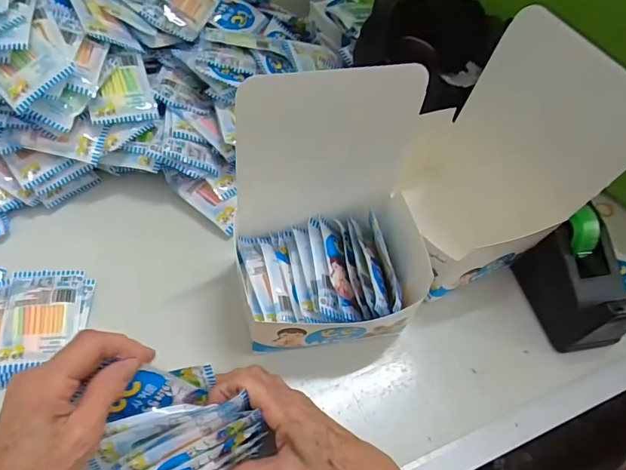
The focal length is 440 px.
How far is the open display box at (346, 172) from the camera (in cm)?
35.6
